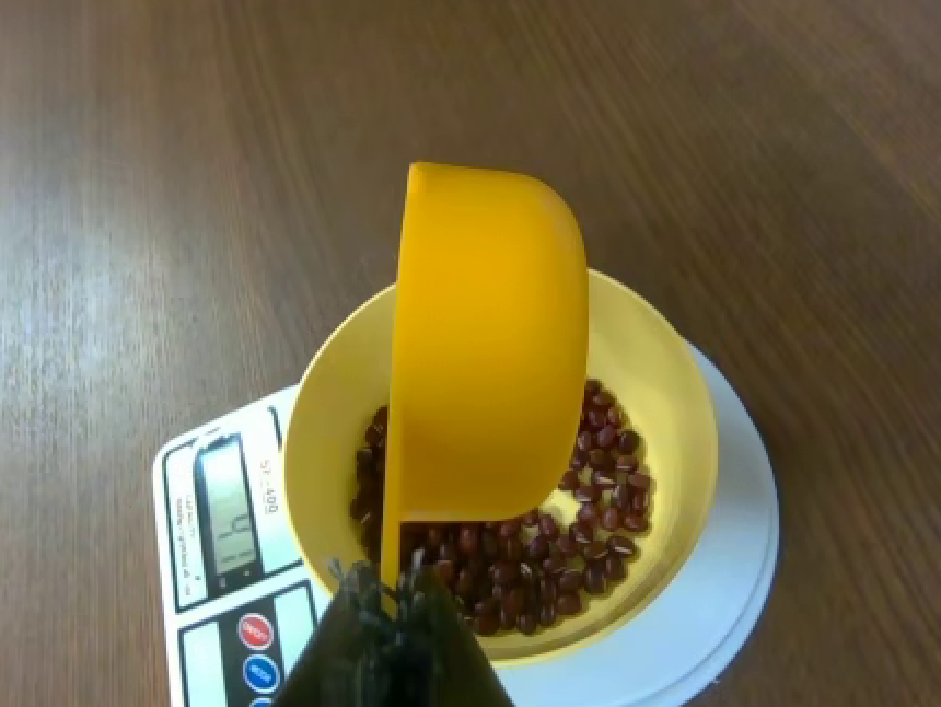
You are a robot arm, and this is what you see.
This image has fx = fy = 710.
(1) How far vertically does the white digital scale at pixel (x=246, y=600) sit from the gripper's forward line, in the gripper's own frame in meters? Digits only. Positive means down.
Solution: +0.121
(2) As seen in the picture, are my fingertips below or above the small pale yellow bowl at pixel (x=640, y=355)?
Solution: below
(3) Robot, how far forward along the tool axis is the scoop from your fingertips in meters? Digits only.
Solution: 0.020
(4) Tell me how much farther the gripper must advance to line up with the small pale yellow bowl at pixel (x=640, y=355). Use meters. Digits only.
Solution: 0.119
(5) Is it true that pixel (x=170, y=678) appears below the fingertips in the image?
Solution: yes
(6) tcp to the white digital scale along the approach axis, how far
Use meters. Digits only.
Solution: 0.122
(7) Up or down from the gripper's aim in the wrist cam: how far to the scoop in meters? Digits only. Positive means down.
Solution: -0.028
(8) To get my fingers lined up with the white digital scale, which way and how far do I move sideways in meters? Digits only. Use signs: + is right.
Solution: -0.058
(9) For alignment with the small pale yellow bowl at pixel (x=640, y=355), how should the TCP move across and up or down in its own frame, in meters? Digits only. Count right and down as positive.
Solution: +0.070, +0.021
